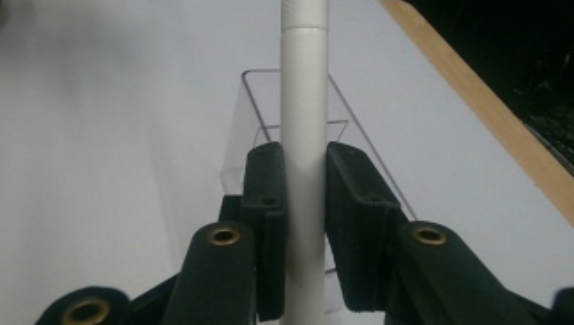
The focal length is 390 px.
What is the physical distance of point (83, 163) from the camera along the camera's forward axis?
10.87 inches

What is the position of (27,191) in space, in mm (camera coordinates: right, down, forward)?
(-177, 20, 250)

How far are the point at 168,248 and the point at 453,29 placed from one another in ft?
5.27

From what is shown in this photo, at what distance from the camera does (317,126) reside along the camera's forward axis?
9.7 centimetres

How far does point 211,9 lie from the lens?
459mm

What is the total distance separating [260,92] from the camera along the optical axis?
241 mm

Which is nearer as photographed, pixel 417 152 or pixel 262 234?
pixel 262 234

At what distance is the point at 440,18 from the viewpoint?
4.888 ft

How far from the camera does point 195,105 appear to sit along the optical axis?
1.146ft

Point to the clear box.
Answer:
[260, 128]

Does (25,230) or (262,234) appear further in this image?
(25,230)

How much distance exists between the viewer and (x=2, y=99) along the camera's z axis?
28.8 centimetres

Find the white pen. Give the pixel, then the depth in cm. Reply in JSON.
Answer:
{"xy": [304, 115], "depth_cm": 9.5}

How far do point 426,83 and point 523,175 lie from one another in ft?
0.49

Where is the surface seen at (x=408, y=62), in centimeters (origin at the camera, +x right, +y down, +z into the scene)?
(15.8, -13.0, 50.6)

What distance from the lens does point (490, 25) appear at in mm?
1608

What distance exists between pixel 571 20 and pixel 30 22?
1.75 meters

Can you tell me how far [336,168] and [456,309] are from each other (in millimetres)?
43
